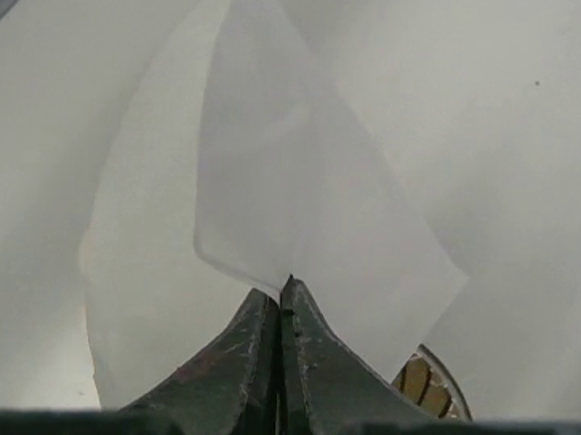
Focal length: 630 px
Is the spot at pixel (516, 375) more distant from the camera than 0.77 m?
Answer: no
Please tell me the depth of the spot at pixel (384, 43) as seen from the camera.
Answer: approximately 52.1 cm
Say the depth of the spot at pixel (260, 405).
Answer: approximately 7.8 cm
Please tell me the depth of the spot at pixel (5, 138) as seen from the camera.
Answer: approximately 54.3 cm
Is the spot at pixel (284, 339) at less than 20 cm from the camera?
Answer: yes
